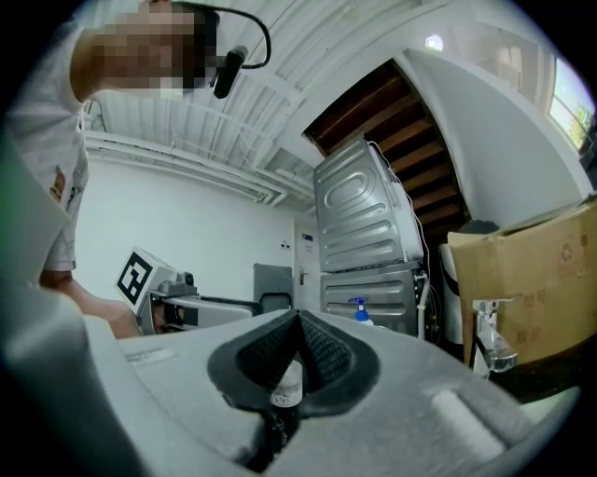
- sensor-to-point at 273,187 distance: 2.17 m
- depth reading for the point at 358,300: 0.30 m
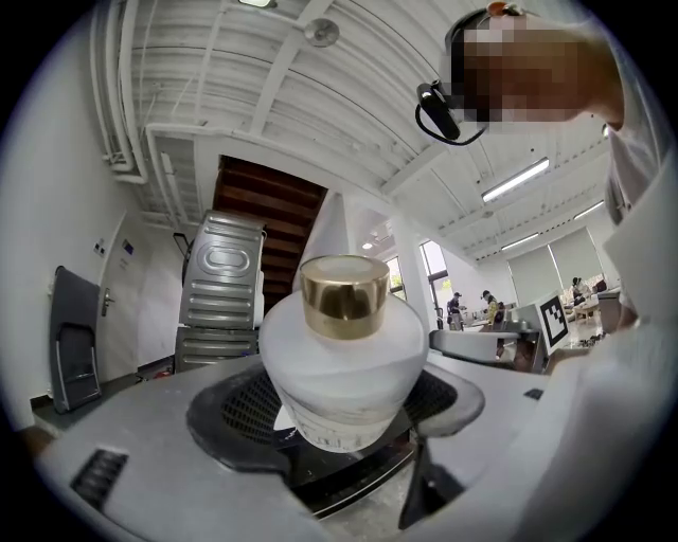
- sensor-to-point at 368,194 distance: 1.89 m
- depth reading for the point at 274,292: 2.69 m
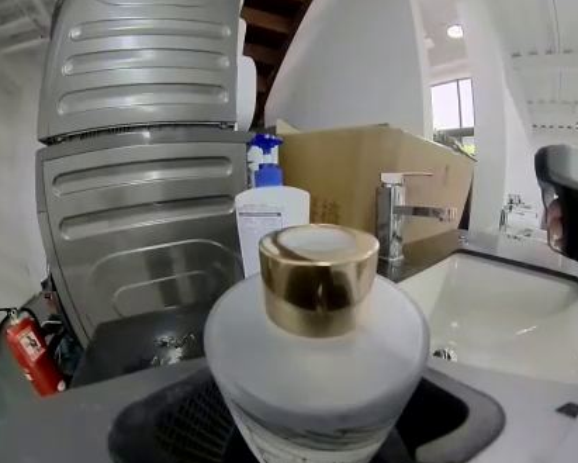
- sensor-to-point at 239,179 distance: 0.53 m
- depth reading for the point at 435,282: 0.40 m
